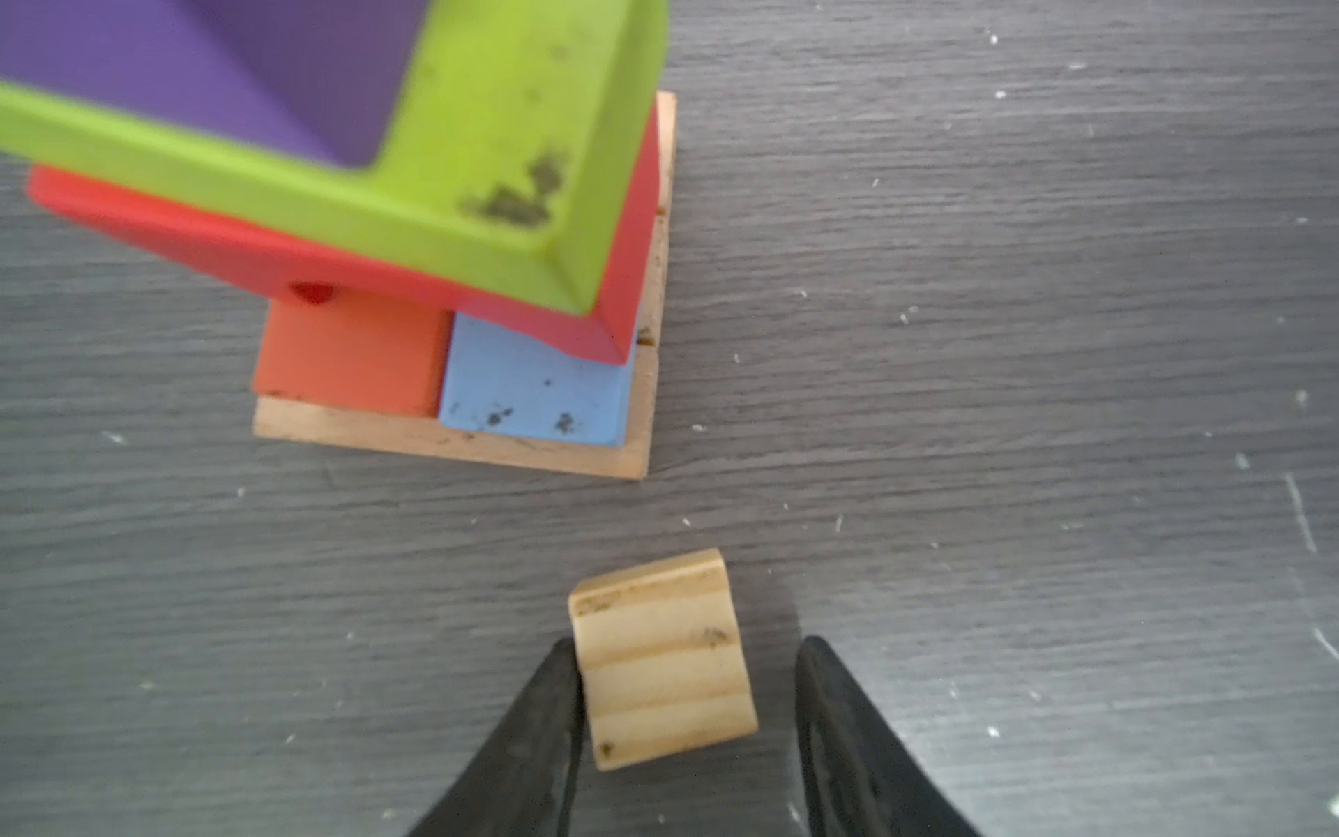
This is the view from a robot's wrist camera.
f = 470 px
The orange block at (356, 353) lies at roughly 8 cm from the camera.
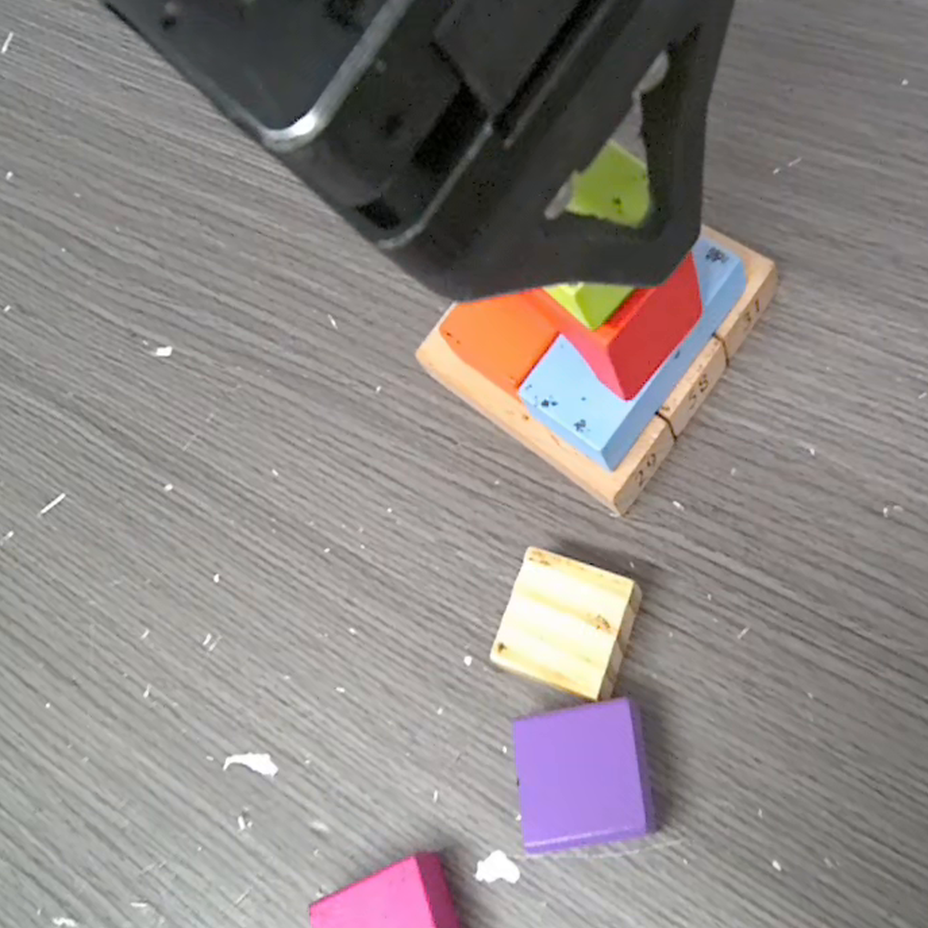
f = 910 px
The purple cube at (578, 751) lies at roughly 22 cm from the camera.
